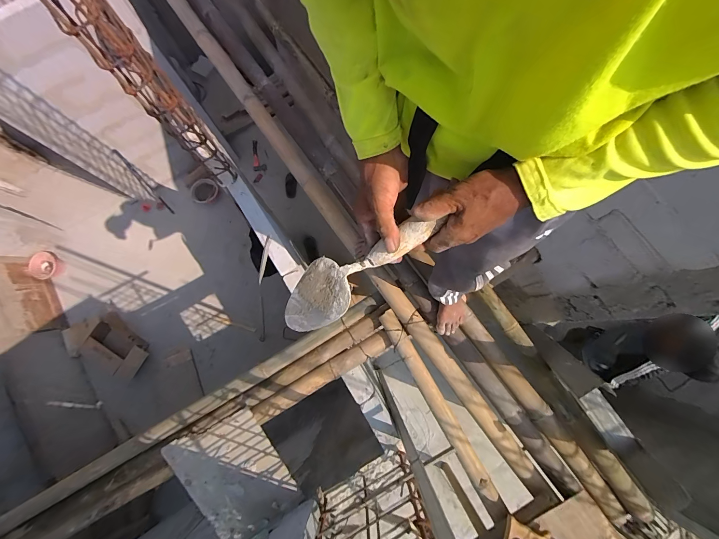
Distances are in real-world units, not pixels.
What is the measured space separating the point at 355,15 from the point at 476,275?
0.495 meters

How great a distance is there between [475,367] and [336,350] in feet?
1.672

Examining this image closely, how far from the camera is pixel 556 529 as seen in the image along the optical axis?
91.7cm

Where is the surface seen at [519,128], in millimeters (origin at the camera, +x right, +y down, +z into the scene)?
(124, -109, 247)

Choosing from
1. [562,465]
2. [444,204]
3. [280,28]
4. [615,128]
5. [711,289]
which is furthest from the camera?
[280,28]

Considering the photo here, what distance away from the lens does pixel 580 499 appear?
0.941m

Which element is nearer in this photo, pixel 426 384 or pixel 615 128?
pixel 615 128

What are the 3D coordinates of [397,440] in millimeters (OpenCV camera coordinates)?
(143, 649, 1210)

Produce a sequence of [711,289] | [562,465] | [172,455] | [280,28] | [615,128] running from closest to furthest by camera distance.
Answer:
[615,128] < [711,289] < [562,465] < [172,455] < [280,28]

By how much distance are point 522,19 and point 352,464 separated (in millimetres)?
1466

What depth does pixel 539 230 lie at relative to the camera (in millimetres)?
488

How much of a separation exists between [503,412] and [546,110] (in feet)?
3.652

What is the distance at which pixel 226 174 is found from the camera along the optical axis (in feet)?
4.550

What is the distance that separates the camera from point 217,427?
118.4 centimetres

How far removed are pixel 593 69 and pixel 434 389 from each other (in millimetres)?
1093

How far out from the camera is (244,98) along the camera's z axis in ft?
4.483

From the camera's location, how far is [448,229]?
35.3 cm

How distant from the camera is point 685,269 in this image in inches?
30.41

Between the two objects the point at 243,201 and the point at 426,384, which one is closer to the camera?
the point at 426,384

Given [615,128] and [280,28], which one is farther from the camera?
[280,28]

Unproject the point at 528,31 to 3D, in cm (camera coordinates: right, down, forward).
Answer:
(9.9, -14.0, 18.7)

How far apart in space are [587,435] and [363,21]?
1.327 m

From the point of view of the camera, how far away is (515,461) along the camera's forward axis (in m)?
1.045
